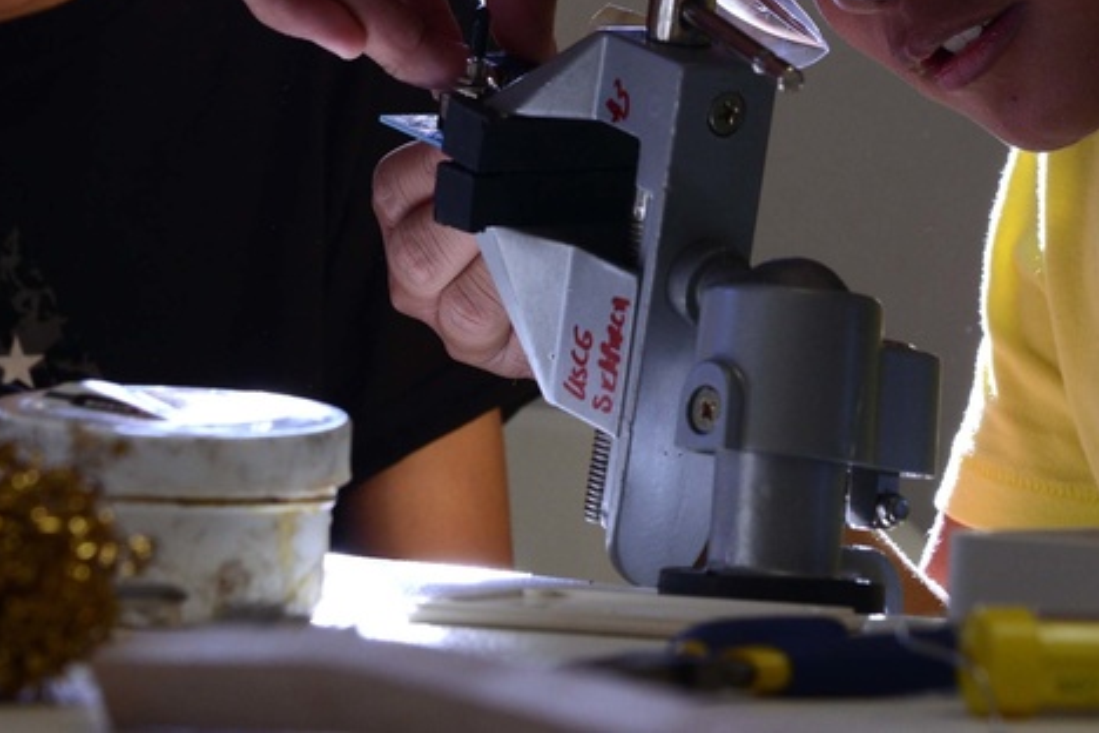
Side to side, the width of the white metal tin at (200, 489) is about 7cm.
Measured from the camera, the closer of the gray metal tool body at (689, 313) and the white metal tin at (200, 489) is the white metal tin.
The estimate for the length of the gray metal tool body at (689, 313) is 15cm.
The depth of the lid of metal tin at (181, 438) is 73cm.
